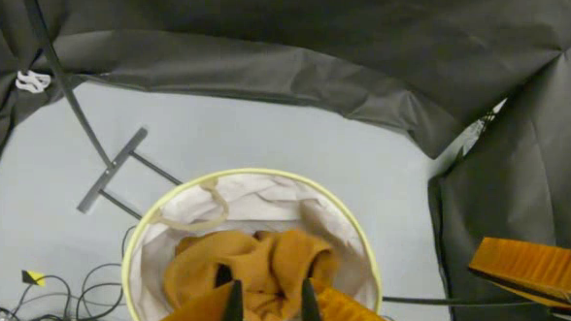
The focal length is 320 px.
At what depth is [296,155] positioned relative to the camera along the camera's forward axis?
1015 millimetres

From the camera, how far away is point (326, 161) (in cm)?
104.0

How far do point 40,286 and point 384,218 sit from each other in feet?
3.686

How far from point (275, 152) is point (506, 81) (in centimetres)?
75.5

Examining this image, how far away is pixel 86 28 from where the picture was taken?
64.1cm

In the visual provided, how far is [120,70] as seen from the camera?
82.8 centimetres

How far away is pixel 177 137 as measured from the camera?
3.027ft

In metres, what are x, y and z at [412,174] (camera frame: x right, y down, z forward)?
(0.488, 0.062, 1.127)

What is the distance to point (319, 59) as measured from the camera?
28.91 inches

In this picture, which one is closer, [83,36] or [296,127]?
[83,36]

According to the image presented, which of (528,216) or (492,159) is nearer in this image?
(528,216)

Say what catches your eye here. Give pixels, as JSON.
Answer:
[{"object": "round laundry hamper", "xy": [152, 223]}, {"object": "mustard-orange garment", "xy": [253, 267]}]

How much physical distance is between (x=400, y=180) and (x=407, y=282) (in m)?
0.424

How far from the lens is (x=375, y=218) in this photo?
1.005m

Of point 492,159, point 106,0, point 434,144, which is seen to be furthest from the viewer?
point 434,144

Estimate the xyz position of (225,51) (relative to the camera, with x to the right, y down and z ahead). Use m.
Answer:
(-0.152, -0.314, 0.738)

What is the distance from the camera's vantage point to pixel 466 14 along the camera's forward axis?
510mm

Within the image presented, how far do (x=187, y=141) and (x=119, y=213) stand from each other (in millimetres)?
328
